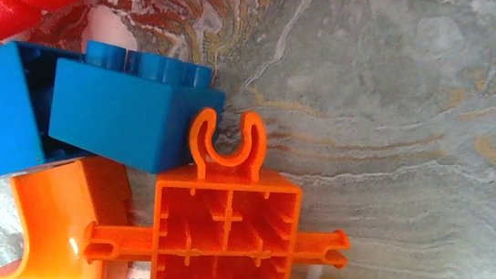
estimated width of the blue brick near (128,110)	33 millimeters
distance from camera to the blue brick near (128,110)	76 millimeters
